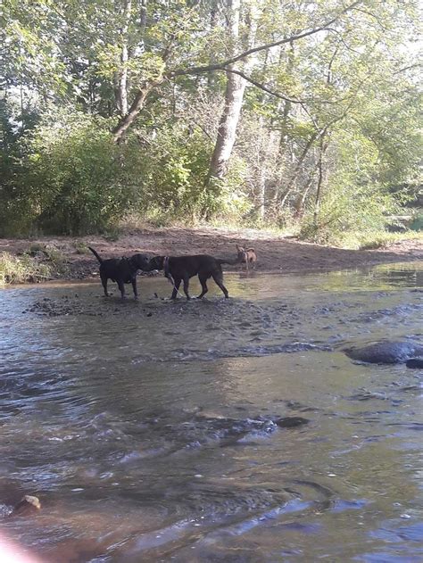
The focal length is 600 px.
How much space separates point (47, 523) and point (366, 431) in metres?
2.34

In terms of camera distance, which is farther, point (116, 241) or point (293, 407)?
point (116, 241)

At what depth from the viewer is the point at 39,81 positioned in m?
13.8

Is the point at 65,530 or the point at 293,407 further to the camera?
the point at 293,407

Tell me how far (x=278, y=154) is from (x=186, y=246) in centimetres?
1243

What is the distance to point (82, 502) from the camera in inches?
129

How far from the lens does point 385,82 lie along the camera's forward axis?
2317 centimetres

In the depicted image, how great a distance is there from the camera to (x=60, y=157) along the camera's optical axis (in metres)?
18.4

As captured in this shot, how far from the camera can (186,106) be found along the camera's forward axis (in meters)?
26.8

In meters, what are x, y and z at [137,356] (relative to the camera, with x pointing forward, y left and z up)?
(7.02, 0.87, -0.88)

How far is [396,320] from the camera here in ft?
29.6

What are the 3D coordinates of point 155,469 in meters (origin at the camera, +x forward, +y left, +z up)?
(3.75, 0.35, -1.19)

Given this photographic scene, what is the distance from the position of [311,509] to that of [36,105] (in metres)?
22.8

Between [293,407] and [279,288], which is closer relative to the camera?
[293,407]

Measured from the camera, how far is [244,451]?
4027mm

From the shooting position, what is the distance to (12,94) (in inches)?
1375

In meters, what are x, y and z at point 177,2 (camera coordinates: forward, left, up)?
(20.42, 1.18, 9.57)

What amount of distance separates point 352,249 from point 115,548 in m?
20.8

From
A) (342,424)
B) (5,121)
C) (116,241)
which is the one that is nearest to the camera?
(342,424)

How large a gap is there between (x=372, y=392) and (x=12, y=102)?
118ft

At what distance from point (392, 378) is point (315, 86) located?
1863cm

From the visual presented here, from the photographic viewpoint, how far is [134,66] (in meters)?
20.0

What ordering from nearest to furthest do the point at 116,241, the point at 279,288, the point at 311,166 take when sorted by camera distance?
the point at 279,288, the point at 116,241, the point at 311,166
